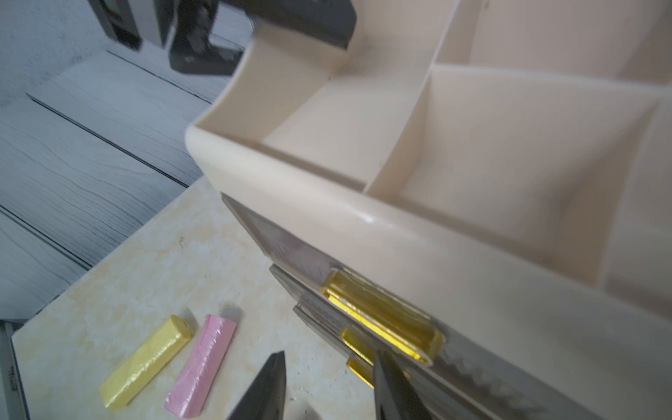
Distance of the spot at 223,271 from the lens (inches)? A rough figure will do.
Around 14 inches.

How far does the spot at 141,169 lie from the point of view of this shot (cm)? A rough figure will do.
Around 48 centimeters.

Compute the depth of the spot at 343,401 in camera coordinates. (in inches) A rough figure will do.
Around 10 inches.

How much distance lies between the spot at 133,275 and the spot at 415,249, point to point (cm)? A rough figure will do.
Around 49 centimeters.

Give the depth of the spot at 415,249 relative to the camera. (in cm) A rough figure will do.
Around 6 centimeters.

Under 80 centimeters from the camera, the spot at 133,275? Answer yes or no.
Yes.

